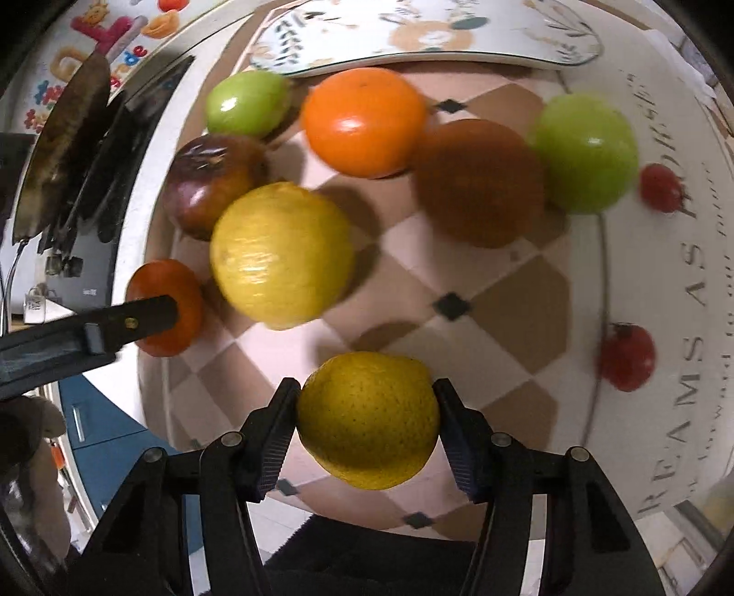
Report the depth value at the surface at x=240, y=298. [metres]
0.099
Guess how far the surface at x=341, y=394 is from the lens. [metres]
0.085
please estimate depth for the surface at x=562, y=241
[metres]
0.111
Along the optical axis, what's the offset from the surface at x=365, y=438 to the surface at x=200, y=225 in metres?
0.039
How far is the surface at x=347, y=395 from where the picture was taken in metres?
0.085
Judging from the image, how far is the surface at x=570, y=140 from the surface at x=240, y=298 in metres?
0.141
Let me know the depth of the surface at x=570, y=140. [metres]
0.071
